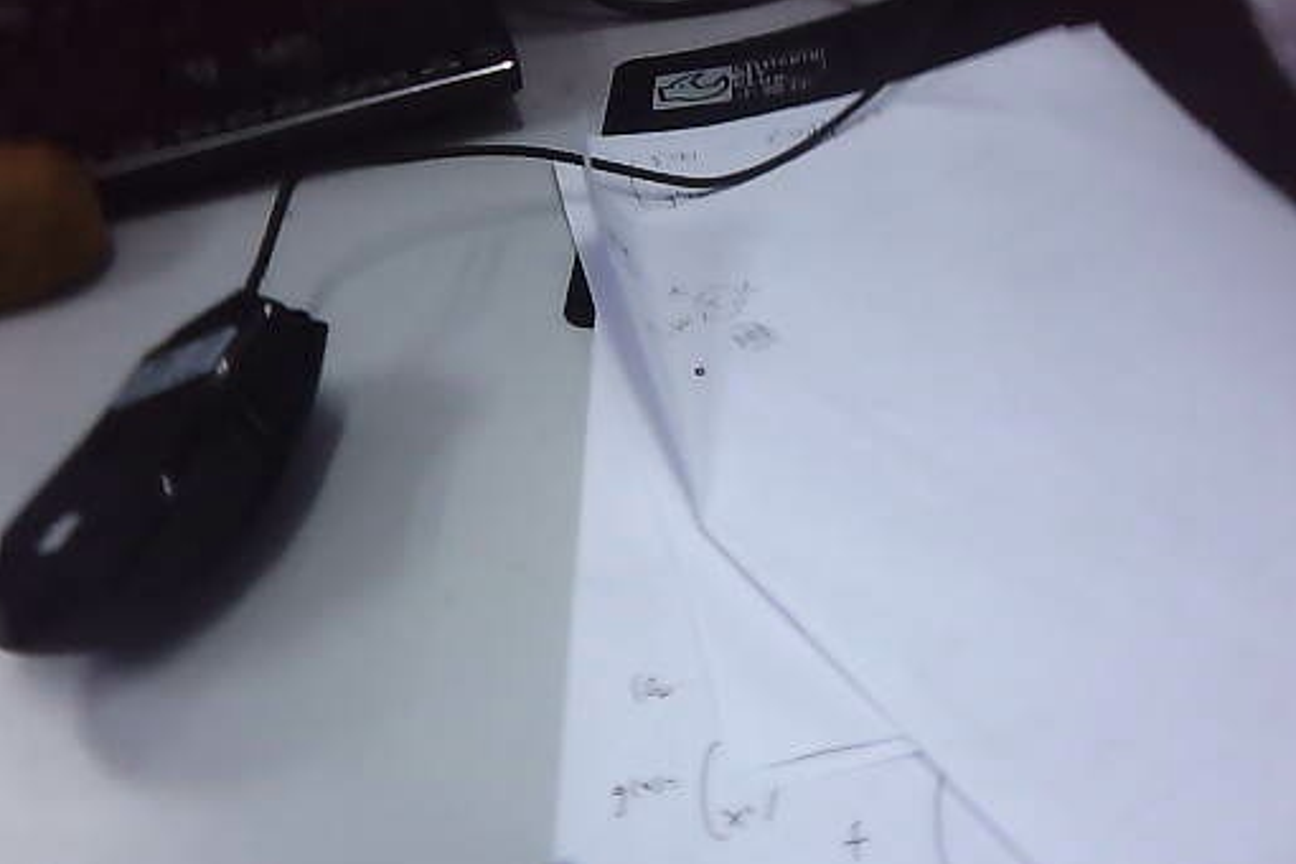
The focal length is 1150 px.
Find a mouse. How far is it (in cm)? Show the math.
Location: (158, 494)
Edge pixels: (28, 651), (303, 311)
Apparent size = √((303 − 28)² + (651 − 311)²) = 437 px
Physical size ≈ 10.9 cm
Distance = focal length × physical size / apparent size = 1150 × 10.9 / 437 = 28.7 cm
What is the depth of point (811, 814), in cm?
23.1
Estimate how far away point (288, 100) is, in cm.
46.3
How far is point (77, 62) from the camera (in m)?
0.500
